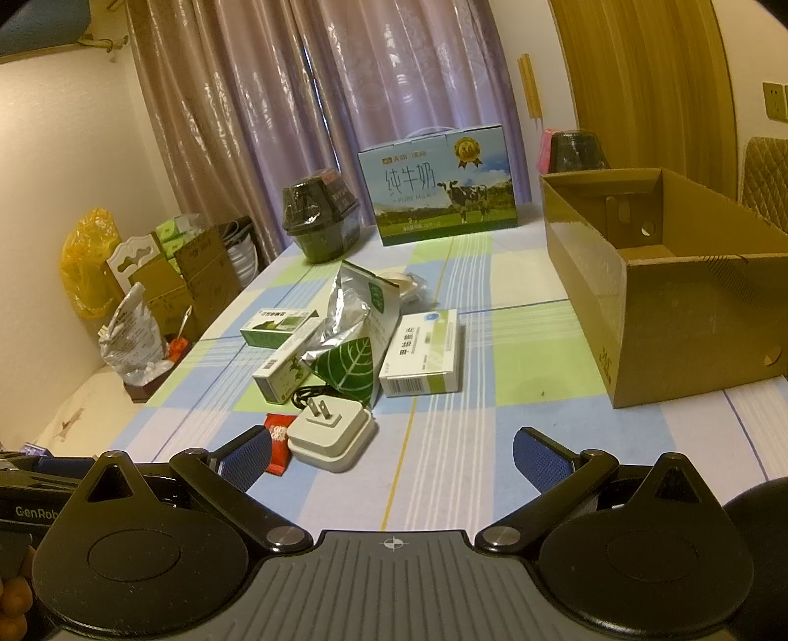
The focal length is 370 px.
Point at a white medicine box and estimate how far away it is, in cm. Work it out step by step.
Location: (423, 353)
Endpoints: (385, 355), (462, 350)
Apparent size = sqrt((462 - 385)**2 + (355 - 350)**2) = 77 px
True size ~ 7.6 cm
Distance from the camera = focal length * true size / apparent size = 370 * 7.6 / 77 = 36.5 cm
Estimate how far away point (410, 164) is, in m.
0.62
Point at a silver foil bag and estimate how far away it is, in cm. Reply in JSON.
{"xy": [352, 333], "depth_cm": 35.3}
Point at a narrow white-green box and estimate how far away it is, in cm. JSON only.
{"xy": [285, 370], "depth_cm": 39.0}
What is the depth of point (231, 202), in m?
1.72
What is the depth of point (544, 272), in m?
0.49
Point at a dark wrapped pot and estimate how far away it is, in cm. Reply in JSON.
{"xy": [319, 219], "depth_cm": 67.0}
